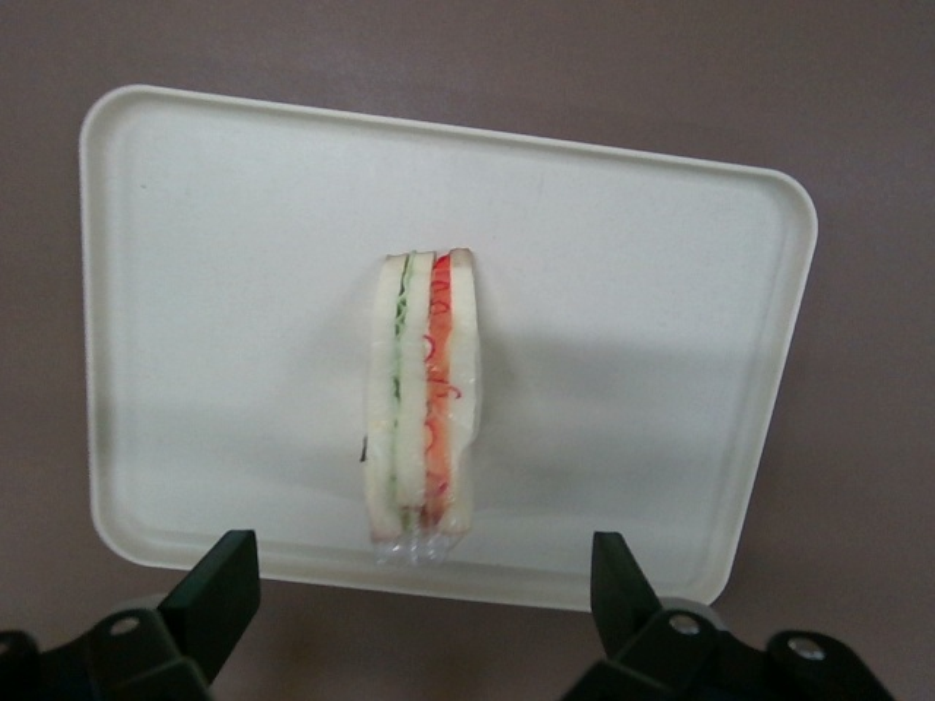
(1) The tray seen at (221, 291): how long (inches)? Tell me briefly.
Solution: Around 15.2 inches long.
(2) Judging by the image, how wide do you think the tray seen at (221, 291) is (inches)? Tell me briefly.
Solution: Approximately 10.7 inches.
